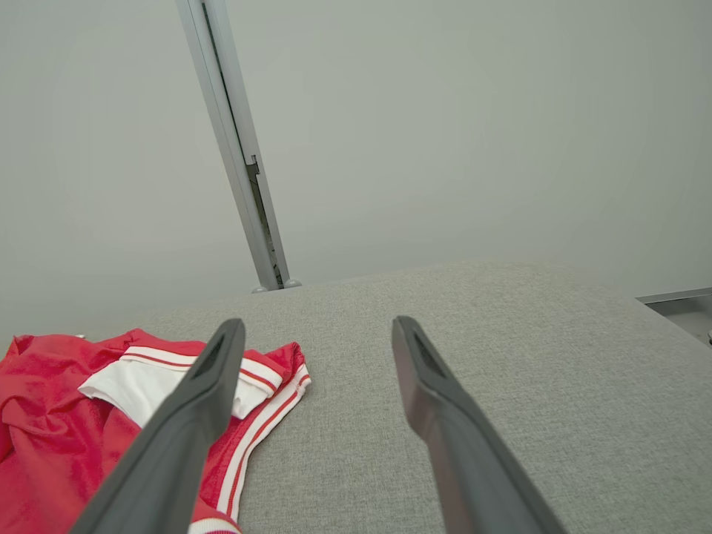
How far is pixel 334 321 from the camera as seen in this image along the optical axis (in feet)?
1.22

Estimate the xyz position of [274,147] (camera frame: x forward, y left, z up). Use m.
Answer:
(0.661, 0.147, 0.214)

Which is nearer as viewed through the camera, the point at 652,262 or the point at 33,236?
the point at 33,236

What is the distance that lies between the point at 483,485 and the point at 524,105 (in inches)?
28.65

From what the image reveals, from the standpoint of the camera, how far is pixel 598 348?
30.5 centimetres

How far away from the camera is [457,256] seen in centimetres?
77.6

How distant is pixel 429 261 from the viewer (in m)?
0.78

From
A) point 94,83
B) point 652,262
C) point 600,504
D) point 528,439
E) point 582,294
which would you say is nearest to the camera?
point 600,504

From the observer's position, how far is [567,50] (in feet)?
2.10

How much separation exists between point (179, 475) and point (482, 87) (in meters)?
0.72

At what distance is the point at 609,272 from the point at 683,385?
0.63m

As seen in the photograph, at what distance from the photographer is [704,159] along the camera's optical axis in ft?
2.40

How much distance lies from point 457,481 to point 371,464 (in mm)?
174

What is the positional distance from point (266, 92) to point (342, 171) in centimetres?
18.4

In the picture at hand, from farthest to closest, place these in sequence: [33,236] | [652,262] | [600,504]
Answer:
[652,262] → [33,236] → [600,504]

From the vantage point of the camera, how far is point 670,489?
19.9 cm

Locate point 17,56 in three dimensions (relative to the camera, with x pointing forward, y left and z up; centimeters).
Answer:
(54.1, 54.7, 34.5)

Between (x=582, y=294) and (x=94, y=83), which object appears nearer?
(x=582, y=294)

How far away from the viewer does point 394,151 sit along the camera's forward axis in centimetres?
68.3

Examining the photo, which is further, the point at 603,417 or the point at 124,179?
the point at 124,179

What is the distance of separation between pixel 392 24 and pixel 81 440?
0.67 metres

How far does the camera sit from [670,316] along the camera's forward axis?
87.9 cm

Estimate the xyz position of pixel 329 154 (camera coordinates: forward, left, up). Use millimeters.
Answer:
(675, 50, 201)
